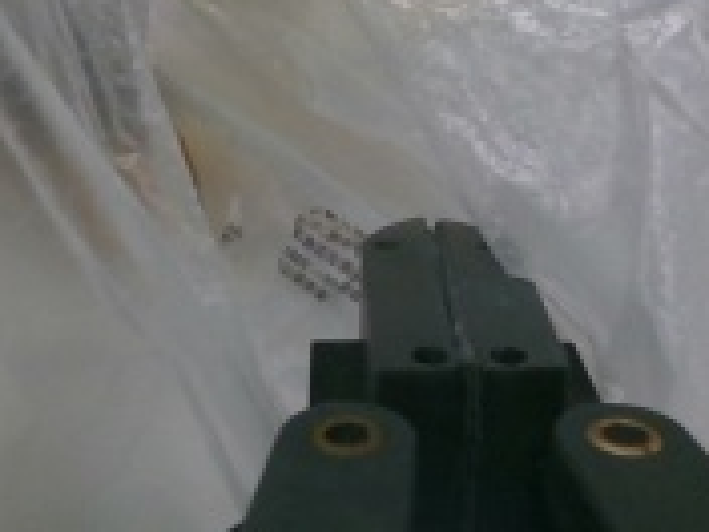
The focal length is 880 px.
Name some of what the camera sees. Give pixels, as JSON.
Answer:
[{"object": "bag", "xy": [626, 139]}]

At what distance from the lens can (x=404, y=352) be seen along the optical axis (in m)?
0.081

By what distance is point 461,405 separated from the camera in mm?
80

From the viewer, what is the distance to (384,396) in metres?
0.079

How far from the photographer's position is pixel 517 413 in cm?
7.9

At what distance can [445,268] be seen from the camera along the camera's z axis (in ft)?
0.328

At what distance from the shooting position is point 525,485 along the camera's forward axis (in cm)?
7.9

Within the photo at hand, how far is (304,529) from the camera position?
60 mm

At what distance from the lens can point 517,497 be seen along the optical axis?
0.079 m
